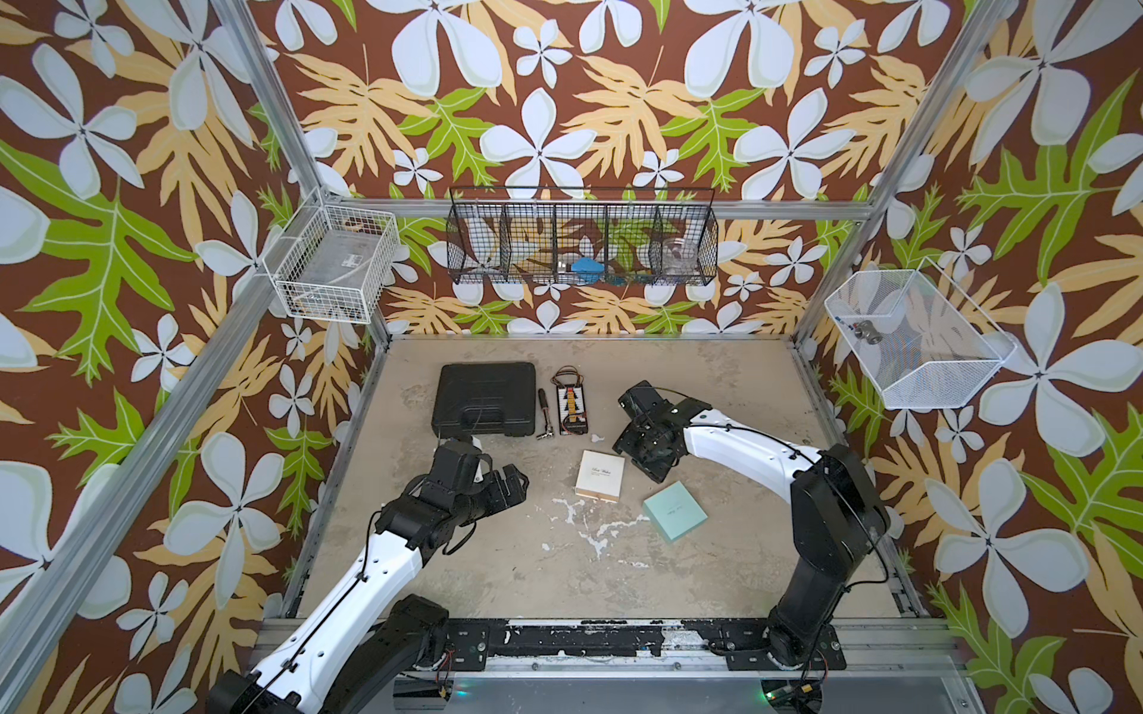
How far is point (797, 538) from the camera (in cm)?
51.3
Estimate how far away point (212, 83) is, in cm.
67.3
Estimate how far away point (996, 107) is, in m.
0.69
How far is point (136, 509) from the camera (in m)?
0.51
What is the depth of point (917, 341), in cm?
84.3
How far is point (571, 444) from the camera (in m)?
1.02
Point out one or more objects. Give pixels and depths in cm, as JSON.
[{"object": "white mesh basket", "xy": [923, 347], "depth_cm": 83.0}, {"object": "white wire basket", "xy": [333, 263], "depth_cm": 86.0}, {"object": "chrome ratchet wrench", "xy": [543, 403], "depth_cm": 107.9}, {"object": "blue object in basket", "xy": [588, 268], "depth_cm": 96.6}, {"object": "black charging board yellow connectors", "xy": [572, 419], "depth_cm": 104.0}, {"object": "black plastic tool case", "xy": [477, 398], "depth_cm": 103.3}]
